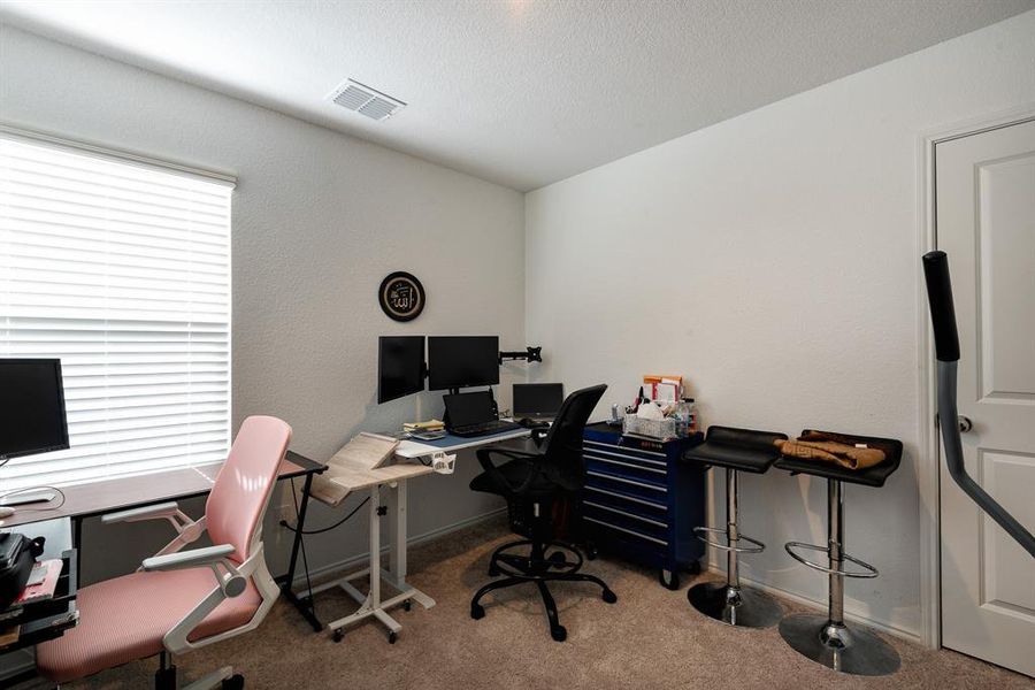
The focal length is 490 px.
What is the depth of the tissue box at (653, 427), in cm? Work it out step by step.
Edges: (623, 425), (676, 431)
Actual size ≈ 31.0 cm
Size in pixels = √((676 - 623)² + (431 - 425)²) = 53 px
Depth = focal length · actual size / size in pixels = 490 · 31.0 / 53 = 286.6 cm
